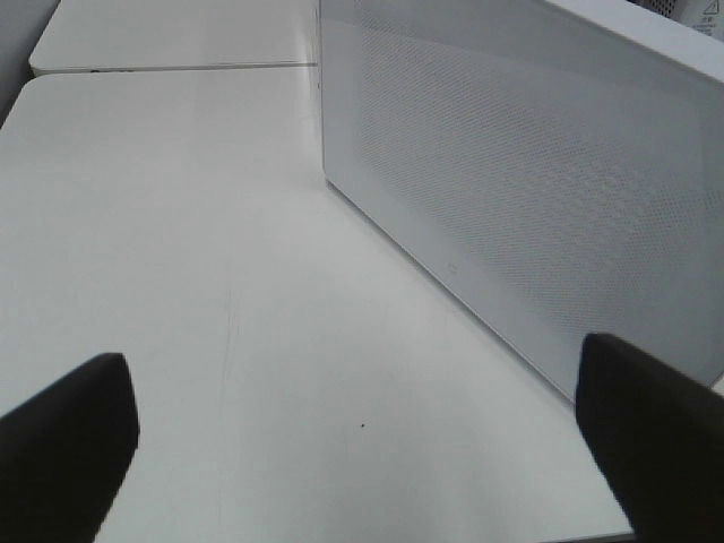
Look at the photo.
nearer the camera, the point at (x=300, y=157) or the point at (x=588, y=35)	point at (x=588, y=35)
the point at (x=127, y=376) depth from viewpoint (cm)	11.6
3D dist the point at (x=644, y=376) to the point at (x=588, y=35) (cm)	20.1
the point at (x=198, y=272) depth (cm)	47.2
